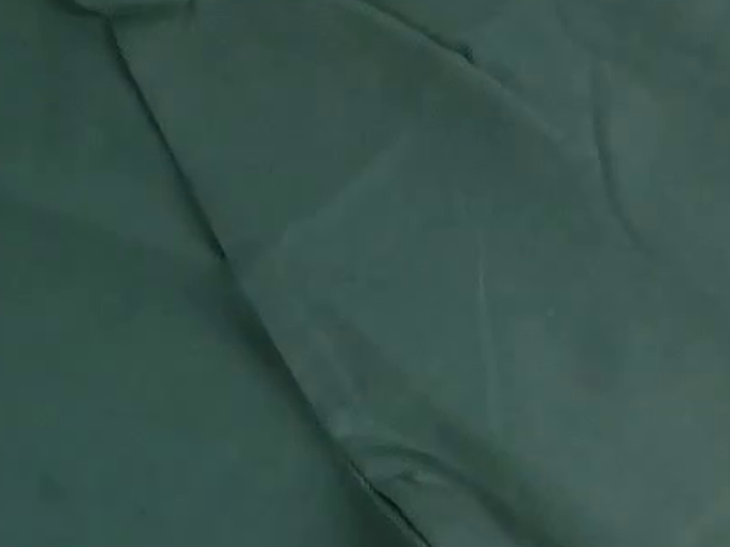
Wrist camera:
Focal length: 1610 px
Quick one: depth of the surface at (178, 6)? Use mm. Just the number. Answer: 432
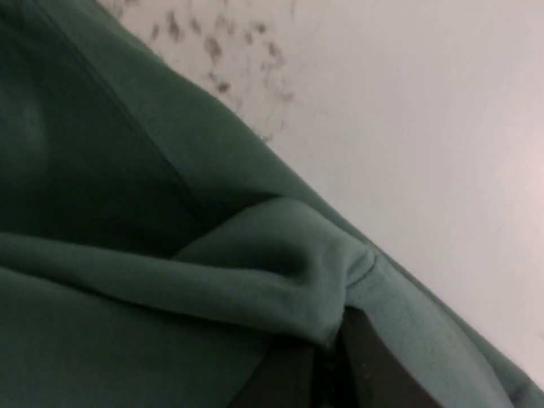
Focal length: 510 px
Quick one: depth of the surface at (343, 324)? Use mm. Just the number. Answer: 104
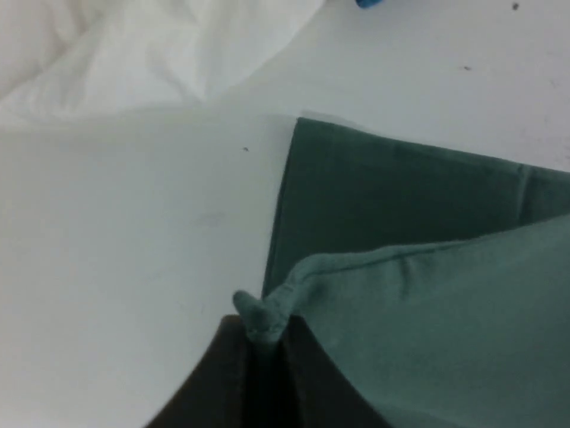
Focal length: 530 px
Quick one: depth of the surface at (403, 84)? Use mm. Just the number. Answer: 338
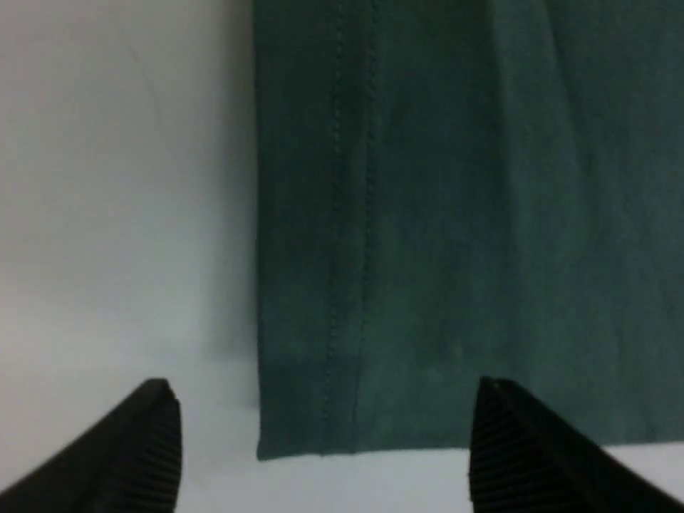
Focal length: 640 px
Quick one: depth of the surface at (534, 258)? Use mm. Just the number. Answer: 129
